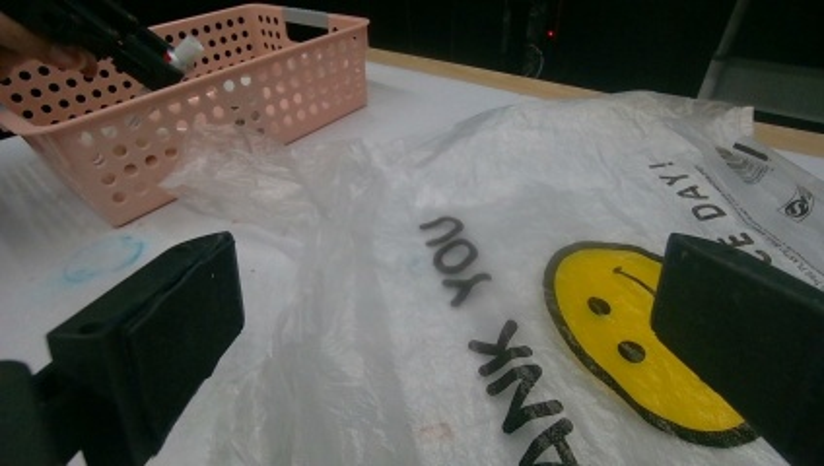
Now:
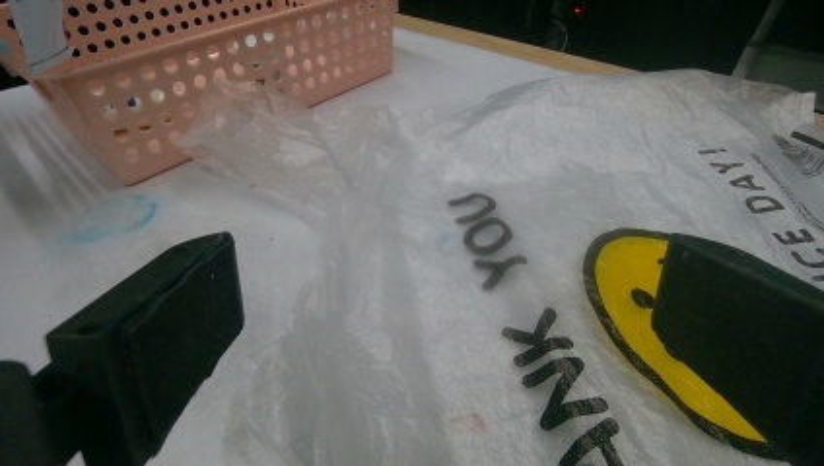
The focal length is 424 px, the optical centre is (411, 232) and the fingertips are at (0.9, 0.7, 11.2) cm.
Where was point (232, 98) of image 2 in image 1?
[212, 140]
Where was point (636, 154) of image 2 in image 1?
[592, 171]
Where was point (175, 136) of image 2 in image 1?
[160, 179]
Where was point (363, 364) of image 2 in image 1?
[337, 382]
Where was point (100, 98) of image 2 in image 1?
[87, 146]
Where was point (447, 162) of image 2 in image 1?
[418, 188]
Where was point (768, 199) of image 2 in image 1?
[712, 206]
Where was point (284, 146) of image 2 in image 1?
[262, 182]
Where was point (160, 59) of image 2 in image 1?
[144, 107]
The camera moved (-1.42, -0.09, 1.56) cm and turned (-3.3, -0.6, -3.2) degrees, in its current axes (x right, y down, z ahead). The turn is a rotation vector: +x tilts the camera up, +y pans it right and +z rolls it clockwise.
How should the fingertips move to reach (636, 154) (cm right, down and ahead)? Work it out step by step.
Same point in image 1: (592, 171)
Lens distortion: small
With the camera's turn undone = (592, 171) rotated by (3.3, 0.6, 3.2) degrees = (603, 156)
Disparity in x = 603 − 636 = -33 px
Pixels from centre = 603 − 411 = 192 px
Depth = (focal length × move right − pixels from centre × move ahead) / disparity = (424 × (-1.42) − 192 × 1.56) / (-33) = (-602.08 − 299.52) / (-33) = -901.6 / (-33) = 27.3 cm
Right of the camera = (x − centre x) × depth / focal length = (636 − 411) × 27.3 / 424 = 14.5 cm
Down from the camera = (y − centre y) × depth / focal length = (154 − 232) × 27.3 / 424 = -5.0 cm
From the fingertips = (right, down, depth) − fingertips = (14.5, -5.0, 27.3) − (0.9, 0.7, 11.2) = (13.6, -5.7, 16.1) cm
Would closing now pinch that exact spot? no
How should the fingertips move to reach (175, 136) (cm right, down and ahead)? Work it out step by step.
Same point in image 1: (160, 179)
Lens distortion: small
With the camera's turn undone = (160, 179) rotated by (3.3, 0.6, 3.2) degrees = (168, 140)
Disparity in x = 168 − 175 = -7 px, too small to triangulate
Estimated depth ≈ 29.5 cm
Right of the camera = (x − centre x) × depth / focal length = (175 − 411) × 29.5 / 424 = -16.4 cm
Down from the camera = (y − centre y) × depth / focal length = (136 − 232) × 29.5 / 424 = -6.7 cm
From the fingertips = (right, down, depth) − fingertips = (-16.4, -6.7, 29.5) − (0.9, 0.7, 11.2) = (-17.3, -7.4, 18.3) cm
Would closing now pinch that exact spot? no
